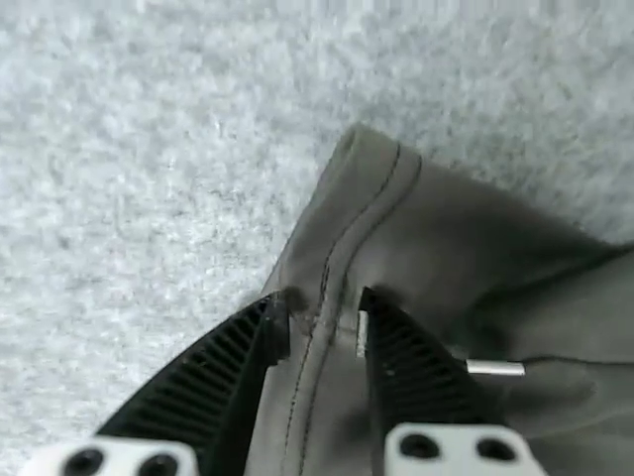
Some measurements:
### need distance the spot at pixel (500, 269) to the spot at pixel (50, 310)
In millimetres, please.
141 mm

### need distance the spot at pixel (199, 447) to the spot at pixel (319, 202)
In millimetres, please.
68 mm

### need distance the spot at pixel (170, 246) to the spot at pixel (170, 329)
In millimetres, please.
32 mm

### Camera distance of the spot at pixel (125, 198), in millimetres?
128 mm

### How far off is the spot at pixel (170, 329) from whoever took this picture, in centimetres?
15.0 cm

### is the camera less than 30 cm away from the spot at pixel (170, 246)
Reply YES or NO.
YES

